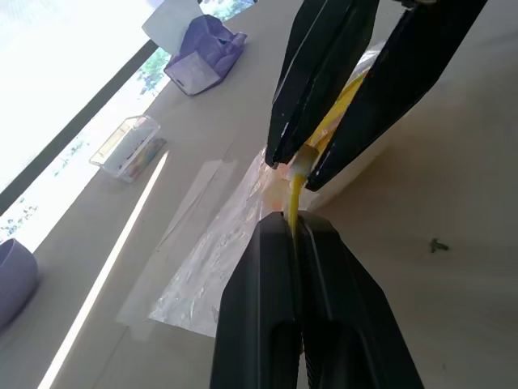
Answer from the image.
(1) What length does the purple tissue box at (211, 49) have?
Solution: 4.9 inches
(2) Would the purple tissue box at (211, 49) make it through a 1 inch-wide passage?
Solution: no
